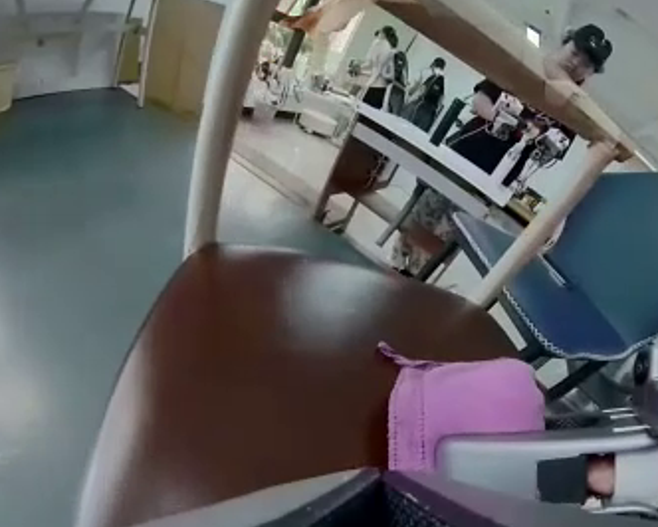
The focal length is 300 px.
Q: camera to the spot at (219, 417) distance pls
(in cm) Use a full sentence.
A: The spot at (219, 417) is at a depth of 14.9 cm.
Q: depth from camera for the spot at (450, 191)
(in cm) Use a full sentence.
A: The distance from the camera to the spot at (450, 191) is 92.9 cm.
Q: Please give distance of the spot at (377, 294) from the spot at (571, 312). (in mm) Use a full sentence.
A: Taking depth into account, the spot at (377, 294) and the spot at (571, 312) are 458 mm apart.
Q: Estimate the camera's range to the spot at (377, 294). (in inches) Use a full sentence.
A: Along the camera's viewing axis, the spot at (377, 294) is 11.3 in out.
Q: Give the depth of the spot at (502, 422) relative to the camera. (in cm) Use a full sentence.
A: Measured from the camera, the spot at (502, 422) is 12.2 cm away.
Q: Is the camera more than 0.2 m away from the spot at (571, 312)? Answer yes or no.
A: Yes.
